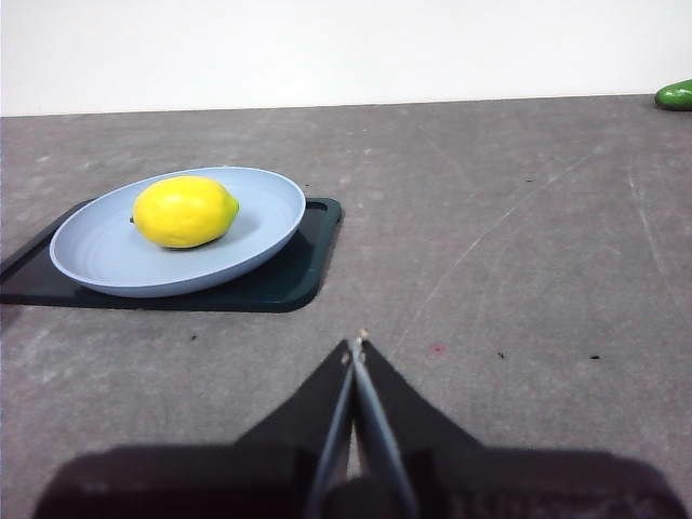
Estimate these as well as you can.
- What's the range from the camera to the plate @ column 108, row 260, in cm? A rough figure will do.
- About 40 centimetres from the camera.
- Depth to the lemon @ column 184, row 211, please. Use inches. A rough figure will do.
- It's 15 inches away.
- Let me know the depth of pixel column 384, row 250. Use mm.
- It's about 403 millimetres away.
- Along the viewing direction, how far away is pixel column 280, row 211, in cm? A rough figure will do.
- Depth: 44 centimetres.
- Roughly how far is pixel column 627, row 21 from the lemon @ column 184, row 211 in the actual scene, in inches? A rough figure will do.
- Roughly 25 inches in a straight line.
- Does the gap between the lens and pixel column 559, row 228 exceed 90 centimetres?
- No
